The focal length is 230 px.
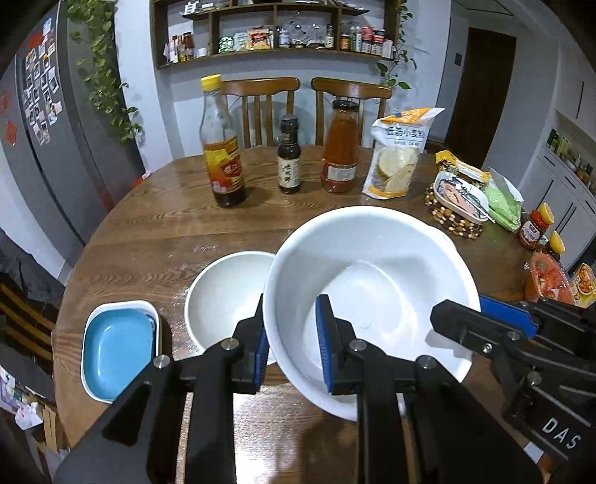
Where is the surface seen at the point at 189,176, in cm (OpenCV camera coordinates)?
(-27.6, -16.9, 50.9)

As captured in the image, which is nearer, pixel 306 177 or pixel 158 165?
pixel 306 177

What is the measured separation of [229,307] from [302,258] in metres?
0.185

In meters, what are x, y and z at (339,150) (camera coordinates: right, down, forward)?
(0.073, -0.170, 0.391)

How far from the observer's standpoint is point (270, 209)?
422mm

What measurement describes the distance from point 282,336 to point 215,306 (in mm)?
186

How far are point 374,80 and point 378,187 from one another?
114.6cm

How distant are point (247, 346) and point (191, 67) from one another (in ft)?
4.853

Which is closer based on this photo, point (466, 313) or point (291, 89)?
point (466, 313)

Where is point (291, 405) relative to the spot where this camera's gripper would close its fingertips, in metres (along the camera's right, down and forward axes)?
(-0.008, 0.144, 0.076)

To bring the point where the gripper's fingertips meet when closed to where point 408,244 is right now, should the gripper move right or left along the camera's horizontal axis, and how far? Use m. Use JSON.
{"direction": "right", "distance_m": 0.068}

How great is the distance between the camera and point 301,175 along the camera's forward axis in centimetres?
50.6

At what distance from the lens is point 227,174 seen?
36.7 cm

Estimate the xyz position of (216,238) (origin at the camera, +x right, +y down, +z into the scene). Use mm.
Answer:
(-140, -8, 370)

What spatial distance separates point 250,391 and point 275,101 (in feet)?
4.502

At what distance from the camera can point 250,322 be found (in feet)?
0.306

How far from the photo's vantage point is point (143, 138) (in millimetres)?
1033

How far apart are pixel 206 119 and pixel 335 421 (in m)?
0.445

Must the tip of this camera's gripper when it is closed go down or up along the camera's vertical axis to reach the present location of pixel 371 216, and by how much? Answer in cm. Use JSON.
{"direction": "up", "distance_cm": 5.1}

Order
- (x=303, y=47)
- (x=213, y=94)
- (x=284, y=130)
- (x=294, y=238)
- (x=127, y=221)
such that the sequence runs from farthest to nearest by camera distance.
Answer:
(x=303, y=47) > (x=127, y=221) > (x=284, y=130) > (x=213, y=94) > (x=294, y=238)

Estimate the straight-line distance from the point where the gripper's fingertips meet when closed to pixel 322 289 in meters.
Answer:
0.018

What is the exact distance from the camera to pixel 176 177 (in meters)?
0.507

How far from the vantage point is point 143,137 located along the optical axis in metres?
1.030

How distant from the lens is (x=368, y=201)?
1.468 ft

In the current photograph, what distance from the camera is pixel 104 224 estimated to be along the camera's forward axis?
39.1 cm

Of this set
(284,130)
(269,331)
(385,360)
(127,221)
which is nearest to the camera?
(385,360)

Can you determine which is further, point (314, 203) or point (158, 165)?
point (158, 165)
